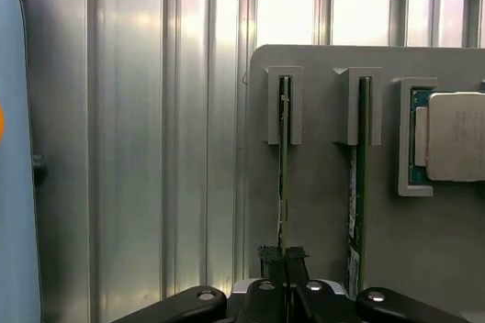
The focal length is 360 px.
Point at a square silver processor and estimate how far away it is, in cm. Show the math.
Location: (465, 121)
Edges: (466, 93), (466, 181)
Size in pixels = 181 − 93 = 88 px
Real size ≈ 4.3 cm
Depth = focal length × real size / size in pixels = 360 × 4.3 / 88 = 17.6 cm
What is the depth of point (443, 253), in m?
0.19
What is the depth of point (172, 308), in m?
0.09
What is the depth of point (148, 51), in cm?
19.0
